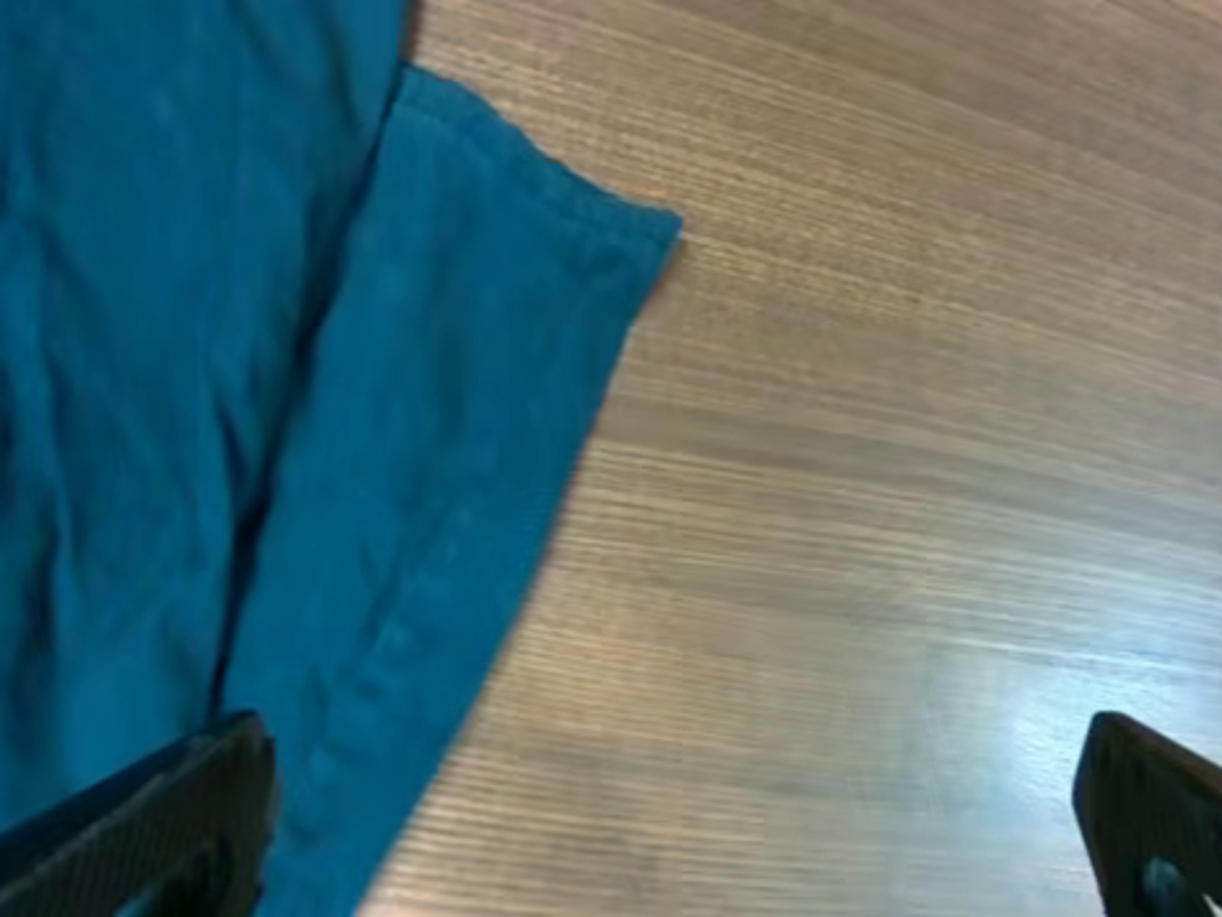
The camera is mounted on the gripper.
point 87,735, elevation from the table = 2.2cm
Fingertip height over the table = 13.5cm
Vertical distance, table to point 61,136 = 1.5cm
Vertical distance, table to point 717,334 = 0.0cm
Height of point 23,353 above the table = 1.8cm
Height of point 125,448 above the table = 1.8cm
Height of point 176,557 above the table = 1.8cm
